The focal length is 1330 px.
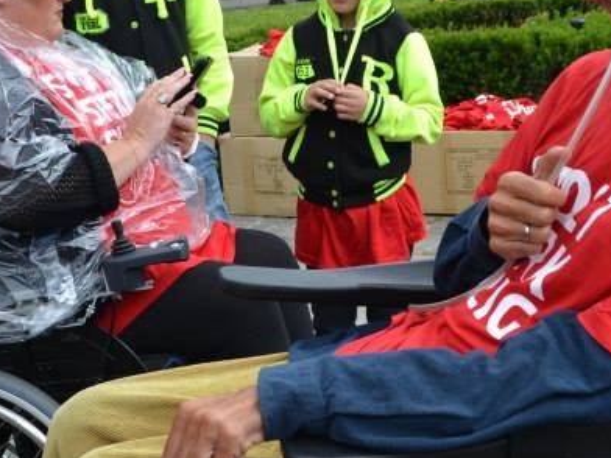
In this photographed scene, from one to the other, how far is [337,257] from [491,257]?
2019 mm

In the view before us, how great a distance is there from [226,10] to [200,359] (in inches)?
780

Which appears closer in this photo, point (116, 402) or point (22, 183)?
point (116, 402)

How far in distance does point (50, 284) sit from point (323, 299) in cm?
76

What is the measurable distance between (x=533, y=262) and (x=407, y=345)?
0.29 m

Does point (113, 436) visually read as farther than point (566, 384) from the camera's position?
Yes

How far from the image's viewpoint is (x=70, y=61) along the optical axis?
3.42 metres

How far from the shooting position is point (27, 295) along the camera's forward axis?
3.00 meters

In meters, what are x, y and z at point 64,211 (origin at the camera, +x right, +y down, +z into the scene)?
(-0.56, -0.04, 3.03)

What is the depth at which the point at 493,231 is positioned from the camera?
2.34 m

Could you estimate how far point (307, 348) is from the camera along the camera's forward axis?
2.58m

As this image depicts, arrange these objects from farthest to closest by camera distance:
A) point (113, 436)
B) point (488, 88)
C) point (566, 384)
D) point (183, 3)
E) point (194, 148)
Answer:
1. point (488, 88)
2. point (183, 3)
3. point (194, 148)
4. point (113, 436)
5. point (566, 384)

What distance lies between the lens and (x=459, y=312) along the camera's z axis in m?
2.43

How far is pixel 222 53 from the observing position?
15.2 feet

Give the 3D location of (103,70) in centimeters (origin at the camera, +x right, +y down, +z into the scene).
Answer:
(-54, -42, 352)

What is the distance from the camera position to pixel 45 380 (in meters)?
3.14

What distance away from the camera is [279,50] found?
460 centimetres

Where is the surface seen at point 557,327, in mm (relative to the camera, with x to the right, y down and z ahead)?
(392, 154, 2126)

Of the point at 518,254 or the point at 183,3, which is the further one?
the point at 183,3

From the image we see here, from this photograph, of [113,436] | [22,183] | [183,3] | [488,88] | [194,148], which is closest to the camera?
[113,436]

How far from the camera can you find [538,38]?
7.54 metres

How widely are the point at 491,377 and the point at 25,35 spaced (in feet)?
5.80

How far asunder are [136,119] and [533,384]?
1500mm
